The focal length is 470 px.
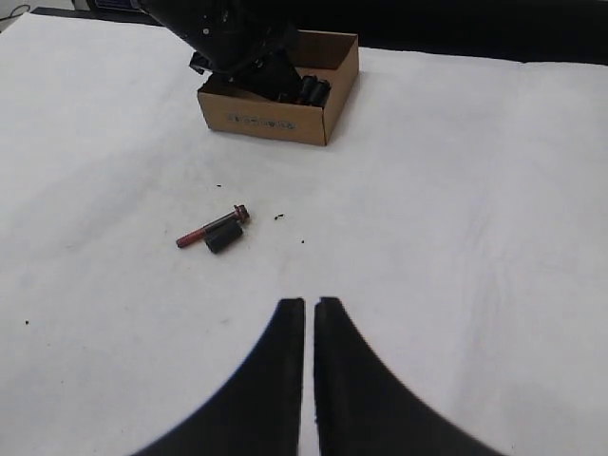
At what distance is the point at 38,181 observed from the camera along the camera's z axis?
1.731ft

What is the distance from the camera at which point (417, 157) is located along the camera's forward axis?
482mm

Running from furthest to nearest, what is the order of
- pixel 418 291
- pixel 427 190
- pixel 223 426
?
pixel 427 190
pixel 418 291
pixel 223 426

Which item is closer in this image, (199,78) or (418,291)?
(418,291)

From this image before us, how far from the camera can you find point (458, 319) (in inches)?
14.28

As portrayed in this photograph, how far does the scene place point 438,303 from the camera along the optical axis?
0.374m

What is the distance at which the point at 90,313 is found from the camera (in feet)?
1.337

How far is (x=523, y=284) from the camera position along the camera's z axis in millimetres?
376

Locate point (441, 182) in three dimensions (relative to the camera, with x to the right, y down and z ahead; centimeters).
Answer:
(13.0, -2.4, 45.5)

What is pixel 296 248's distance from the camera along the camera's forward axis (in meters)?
0.425

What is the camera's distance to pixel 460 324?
0.360 m

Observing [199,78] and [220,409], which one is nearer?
[220,409]

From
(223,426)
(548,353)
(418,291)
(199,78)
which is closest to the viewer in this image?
(223,426)

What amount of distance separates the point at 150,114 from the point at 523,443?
1.687 ft

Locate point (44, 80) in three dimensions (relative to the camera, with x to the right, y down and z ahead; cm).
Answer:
(-37.5, -18.0, 66.6)

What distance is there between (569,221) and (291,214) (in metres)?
0.248

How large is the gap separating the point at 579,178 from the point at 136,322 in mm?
420

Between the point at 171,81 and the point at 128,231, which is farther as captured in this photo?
the point at 171,81

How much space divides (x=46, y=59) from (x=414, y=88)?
54.6 centimetres

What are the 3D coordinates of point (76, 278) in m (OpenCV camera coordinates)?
(-0.214, 0.066, 0.433)

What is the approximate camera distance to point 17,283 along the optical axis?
0.437 meters

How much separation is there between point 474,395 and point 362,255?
0.461 feet

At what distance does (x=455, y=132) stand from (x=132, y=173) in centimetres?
35.5
